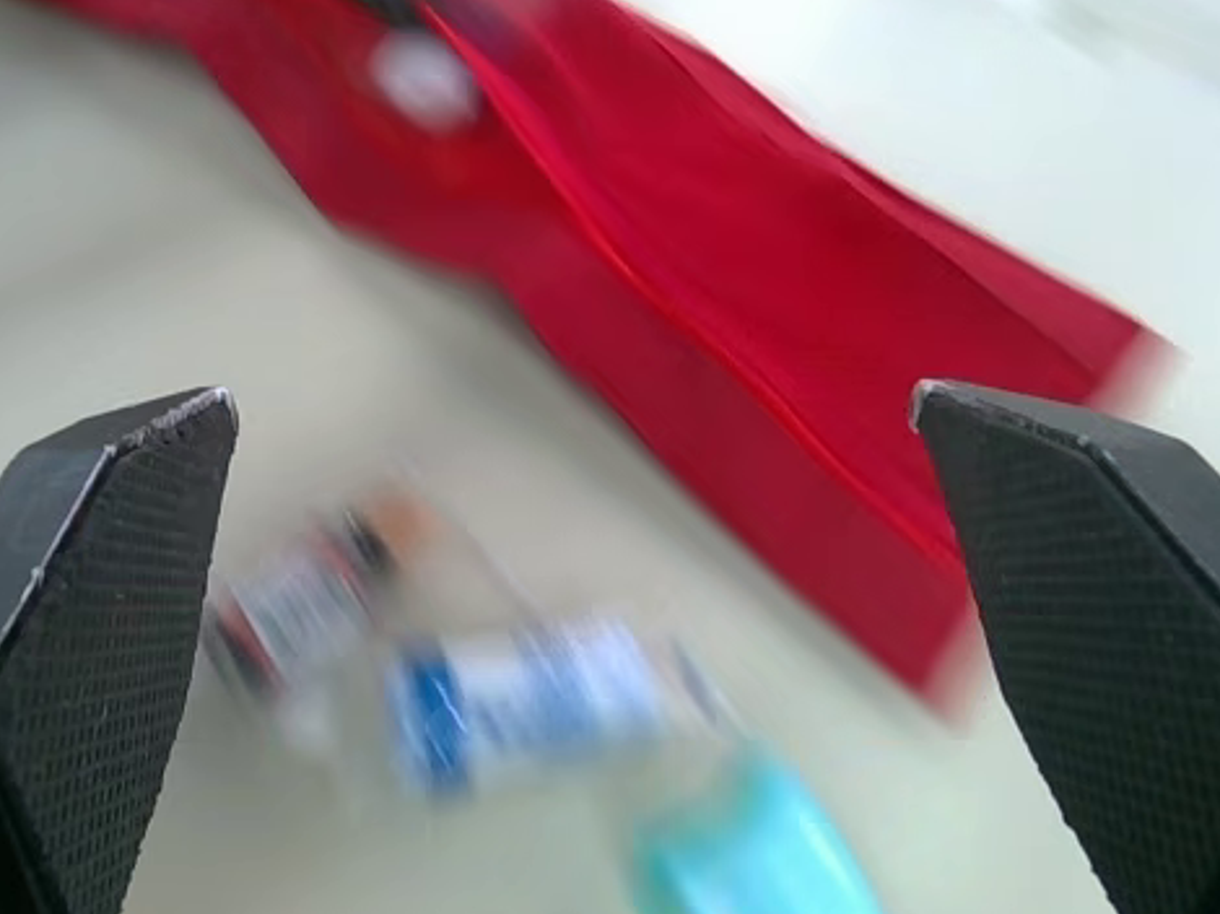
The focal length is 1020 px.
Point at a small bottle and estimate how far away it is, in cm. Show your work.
Position in the image: (286, 624)
Edges: (221, 668), (432, 517)
Span in the image = sqrt((432 - 221)^2 + (668 - 517)^2) = 259 px
Actual span: about 6.8 cm
Distance = focal length * actual span / span in the image = 1020 * 6.8 / 259 = 26.8 cm
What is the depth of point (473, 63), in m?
0.371
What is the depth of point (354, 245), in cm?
34.1
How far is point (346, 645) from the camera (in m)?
0.251
